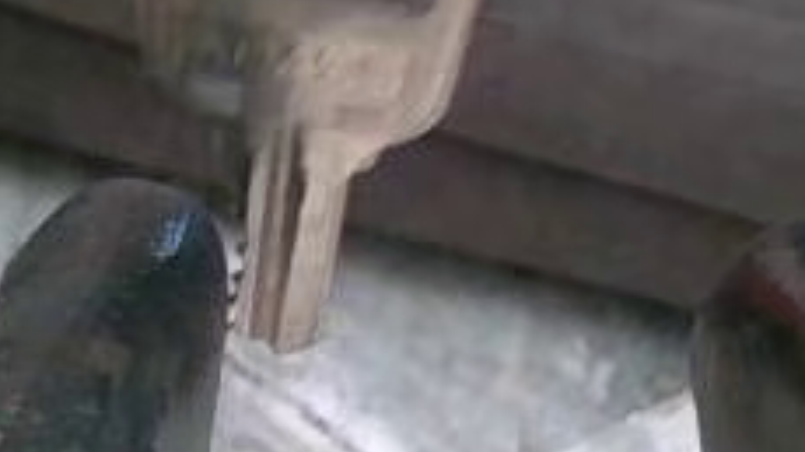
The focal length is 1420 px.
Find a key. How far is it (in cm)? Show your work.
Position in the image: (358, 68)
Endpoints: (248, 89), (421, 135)
Size in pixels = sqrt((421 - 248)**2 + (135 - 89)**2) = 179 px
Physical size ~ 1.3 cm
Depth = focal length * physical size / size in pixels = 1420 * 1.3 / 179 = 10.3 cm
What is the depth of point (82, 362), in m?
0.077
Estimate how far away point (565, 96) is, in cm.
92.2
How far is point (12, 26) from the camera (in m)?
0.988
